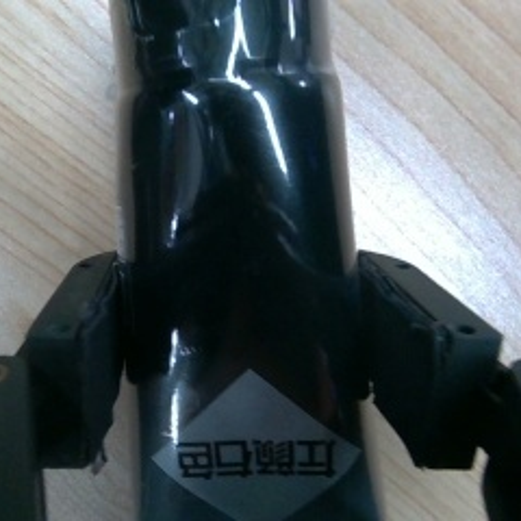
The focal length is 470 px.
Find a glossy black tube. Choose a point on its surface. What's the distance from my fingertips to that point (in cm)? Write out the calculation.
Where the fingertips would meet: at (236, 287), depth ≈ 11.2 cm
Glossy black tube: at (235, 244), depth ≈ 7.7 cm
Forward = object depth - fingertip depth = 7.7 - 11.2 = -3.5 cm
Right of the fingertips ≈ -0.3 cm
Down from the fingertips ≈ -0.9 cm
Distance = √(forward² + right² + down²) = √((-3.5)² + (-0.3)² + (-0.9)²) = 3.6 cm
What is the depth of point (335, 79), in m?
0.08
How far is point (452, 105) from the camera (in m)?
0.11
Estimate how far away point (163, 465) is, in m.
0.08
